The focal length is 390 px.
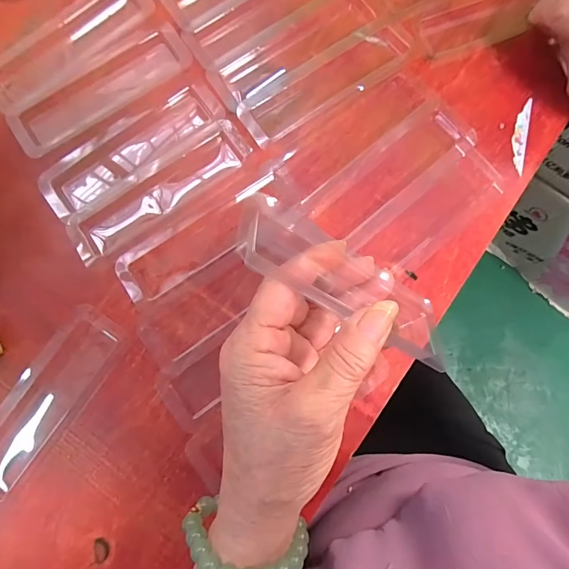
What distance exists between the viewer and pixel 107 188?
0.278 m

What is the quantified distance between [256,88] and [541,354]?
3.212 ft

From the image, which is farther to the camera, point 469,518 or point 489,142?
point 489,142

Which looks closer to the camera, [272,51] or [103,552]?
[103,552]

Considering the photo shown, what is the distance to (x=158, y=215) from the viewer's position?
28.1cm

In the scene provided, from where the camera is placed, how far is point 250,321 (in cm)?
18.3

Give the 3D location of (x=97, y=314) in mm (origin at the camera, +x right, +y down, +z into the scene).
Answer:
(-128, 20, 266)

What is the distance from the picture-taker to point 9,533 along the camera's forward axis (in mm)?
254

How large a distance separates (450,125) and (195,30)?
0.666ft

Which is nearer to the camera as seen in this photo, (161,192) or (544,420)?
(161,192)

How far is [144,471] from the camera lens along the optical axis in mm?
253

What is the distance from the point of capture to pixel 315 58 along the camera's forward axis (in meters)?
0.294

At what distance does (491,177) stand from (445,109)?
6.1cm

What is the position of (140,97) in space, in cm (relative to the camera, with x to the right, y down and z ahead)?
(-10.9, -14.2, 29.5)

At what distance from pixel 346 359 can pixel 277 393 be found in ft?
0.110

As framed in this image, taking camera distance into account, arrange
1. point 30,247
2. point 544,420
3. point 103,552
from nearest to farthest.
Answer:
point 103,552
point 30,247
point 544,420

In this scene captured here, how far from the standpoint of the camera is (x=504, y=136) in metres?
0.285

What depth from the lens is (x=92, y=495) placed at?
0.824 ft

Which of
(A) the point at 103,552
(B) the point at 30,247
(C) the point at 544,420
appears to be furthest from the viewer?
(C) the point at 544,420

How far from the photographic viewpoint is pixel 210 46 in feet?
0.959

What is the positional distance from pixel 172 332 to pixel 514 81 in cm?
31.1

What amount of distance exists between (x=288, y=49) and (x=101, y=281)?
0.222m

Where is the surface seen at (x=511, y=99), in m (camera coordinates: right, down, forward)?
(0.168, -0.137, 0.287)
